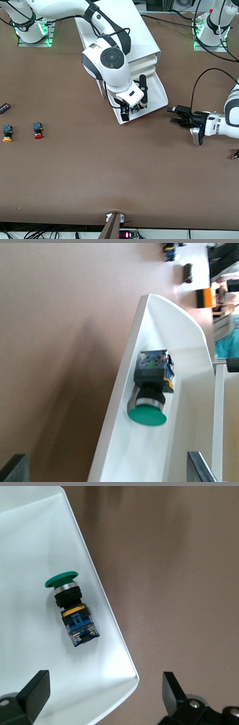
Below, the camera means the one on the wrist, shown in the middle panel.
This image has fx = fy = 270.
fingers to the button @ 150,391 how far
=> 114 mm.
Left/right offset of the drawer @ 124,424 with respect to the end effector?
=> Right 8 mm.
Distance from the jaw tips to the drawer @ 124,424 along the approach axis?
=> 102 mm.
